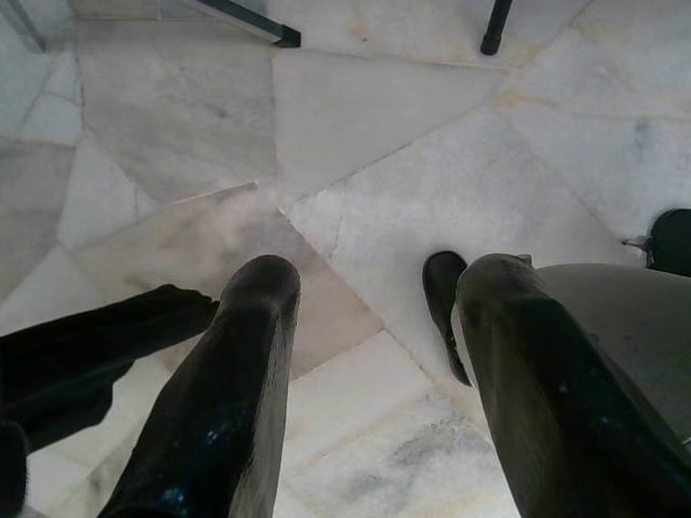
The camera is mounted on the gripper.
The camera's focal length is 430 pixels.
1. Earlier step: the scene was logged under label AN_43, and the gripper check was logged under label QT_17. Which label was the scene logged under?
AN_43
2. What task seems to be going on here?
No clear task is under way; the gripper is just open and pointed down with nothing held between its jaws.
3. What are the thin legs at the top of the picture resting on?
The thin legs are resting on the stone floor.
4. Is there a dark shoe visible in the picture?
Yes, a dark shoe is visible.
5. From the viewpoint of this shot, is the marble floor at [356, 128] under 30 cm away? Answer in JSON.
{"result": false}
